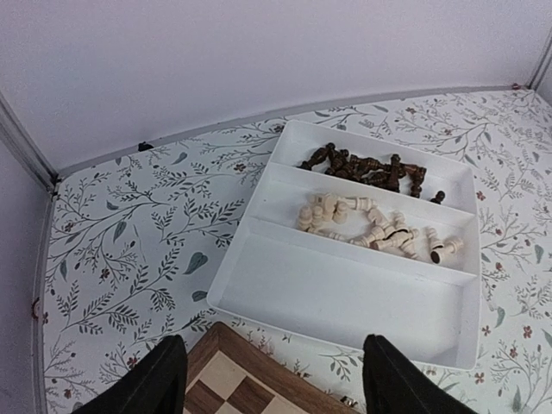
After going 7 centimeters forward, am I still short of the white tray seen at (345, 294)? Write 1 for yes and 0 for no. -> 1
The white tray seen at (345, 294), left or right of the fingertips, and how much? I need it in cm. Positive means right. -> 7.4
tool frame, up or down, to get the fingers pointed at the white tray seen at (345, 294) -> down
